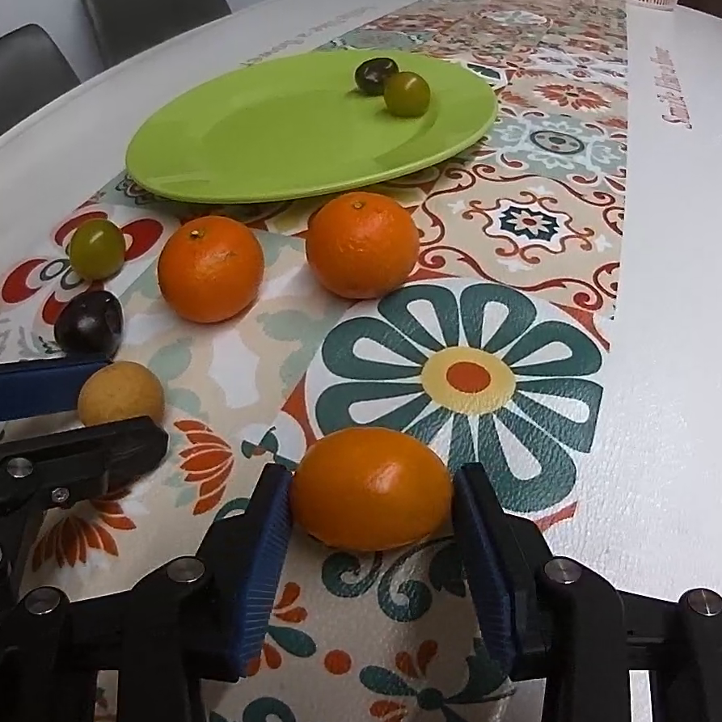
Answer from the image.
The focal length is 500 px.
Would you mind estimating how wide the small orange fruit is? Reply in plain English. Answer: Approximately 1.5 inches.
